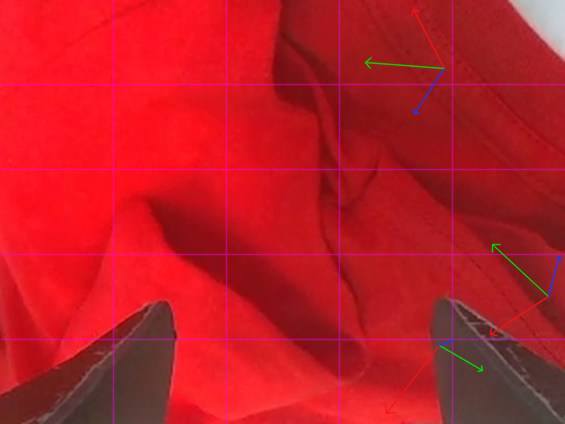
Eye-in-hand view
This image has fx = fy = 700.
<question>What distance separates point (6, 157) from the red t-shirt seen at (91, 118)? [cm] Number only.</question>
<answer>3.9</answer>
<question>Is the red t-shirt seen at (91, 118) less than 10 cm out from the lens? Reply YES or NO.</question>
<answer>NO.</answer>
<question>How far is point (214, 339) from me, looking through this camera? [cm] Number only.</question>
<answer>18.7</answer>
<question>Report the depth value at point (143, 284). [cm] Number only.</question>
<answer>19.4</answer>
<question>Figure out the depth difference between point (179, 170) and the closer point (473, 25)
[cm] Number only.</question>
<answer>3.3</answer>
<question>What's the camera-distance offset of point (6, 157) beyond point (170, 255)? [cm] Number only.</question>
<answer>2.8</answer>
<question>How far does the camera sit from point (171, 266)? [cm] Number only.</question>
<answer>18.8</answer>
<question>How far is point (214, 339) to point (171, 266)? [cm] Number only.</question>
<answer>2.3</answer>
